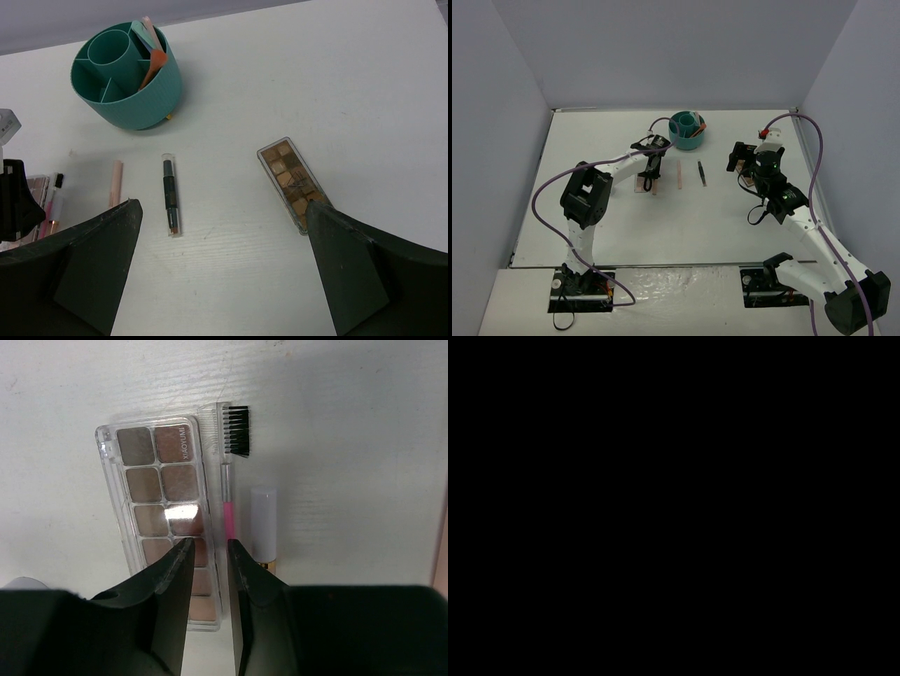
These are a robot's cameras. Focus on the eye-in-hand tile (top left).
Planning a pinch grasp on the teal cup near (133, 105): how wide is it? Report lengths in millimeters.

149 mm

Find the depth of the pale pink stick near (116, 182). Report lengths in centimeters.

42.0 cm

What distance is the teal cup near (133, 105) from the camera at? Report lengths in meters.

0.372 m

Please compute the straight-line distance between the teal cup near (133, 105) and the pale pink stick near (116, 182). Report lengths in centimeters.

12.4 cm

